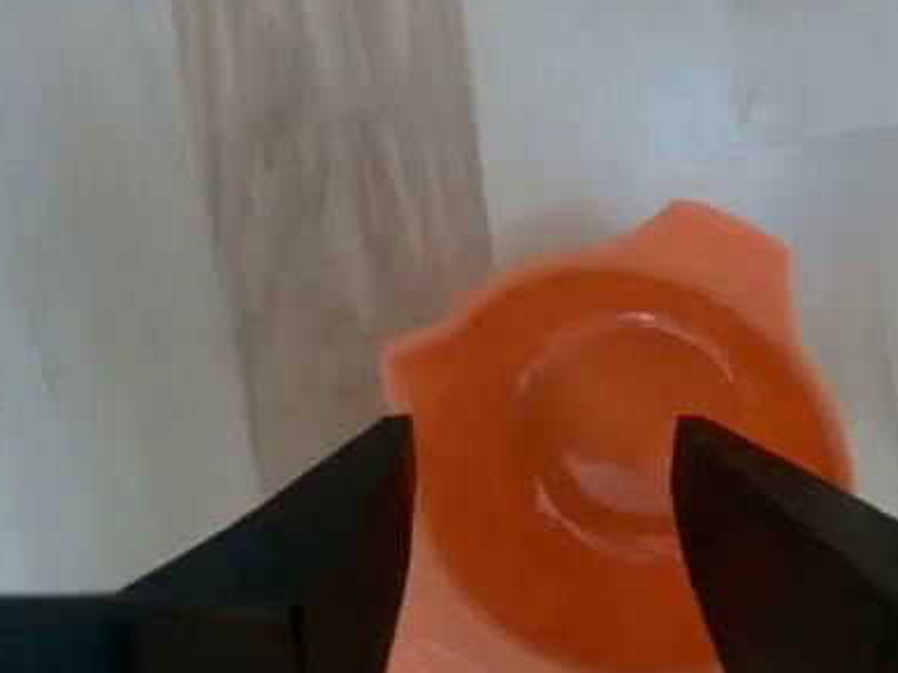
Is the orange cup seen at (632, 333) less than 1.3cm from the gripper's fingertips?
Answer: no
